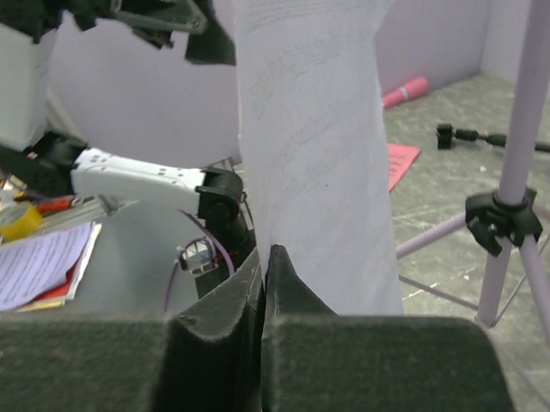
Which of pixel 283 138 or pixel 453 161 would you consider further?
pixel 453 161

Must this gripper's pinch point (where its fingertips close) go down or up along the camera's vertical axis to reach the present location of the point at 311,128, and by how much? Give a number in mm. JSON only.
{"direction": "up", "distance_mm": 49}

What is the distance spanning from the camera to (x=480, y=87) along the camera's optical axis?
2.953 ft

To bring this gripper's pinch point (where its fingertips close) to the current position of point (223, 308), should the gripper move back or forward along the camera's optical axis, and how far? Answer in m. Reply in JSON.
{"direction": "back", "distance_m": 0.068}

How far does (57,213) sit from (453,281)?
0.911m

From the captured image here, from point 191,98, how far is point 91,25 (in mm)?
378

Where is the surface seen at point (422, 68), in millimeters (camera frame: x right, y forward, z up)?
(373, 929, 349)

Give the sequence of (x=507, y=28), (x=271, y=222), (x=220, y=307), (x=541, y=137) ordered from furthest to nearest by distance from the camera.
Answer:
(x=507, y=28) > (x=541, y=137) > (x=271, y=222) > (x=220, y=307)

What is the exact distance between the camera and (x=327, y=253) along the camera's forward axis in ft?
0.549

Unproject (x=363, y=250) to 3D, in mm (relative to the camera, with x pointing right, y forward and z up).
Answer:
(46, 192, -23)

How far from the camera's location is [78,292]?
703 millimetres

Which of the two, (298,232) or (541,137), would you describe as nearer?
(298,232)

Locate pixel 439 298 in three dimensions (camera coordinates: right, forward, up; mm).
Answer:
(231, 515, -129)

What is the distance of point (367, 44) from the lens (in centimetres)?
17.3

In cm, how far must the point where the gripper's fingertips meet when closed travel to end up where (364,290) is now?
7.3

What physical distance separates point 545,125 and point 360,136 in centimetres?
75.9

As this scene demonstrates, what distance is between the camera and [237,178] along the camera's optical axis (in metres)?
0.625

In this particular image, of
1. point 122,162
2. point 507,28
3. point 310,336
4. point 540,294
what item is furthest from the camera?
point 507,28

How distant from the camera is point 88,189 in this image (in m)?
0.583

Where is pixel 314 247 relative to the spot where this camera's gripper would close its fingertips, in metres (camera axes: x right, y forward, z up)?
(0.019, 0.010, 0.000)

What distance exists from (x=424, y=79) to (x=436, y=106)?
9.3 cm

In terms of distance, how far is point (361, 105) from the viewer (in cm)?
17.6

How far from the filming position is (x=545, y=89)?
0.237m

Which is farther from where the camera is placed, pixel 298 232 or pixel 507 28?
pixel 507 28

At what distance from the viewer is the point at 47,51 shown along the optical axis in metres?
0.467

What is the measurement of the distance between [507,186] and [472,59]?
0.826m

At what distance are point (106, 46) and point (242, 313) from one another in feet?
2.574
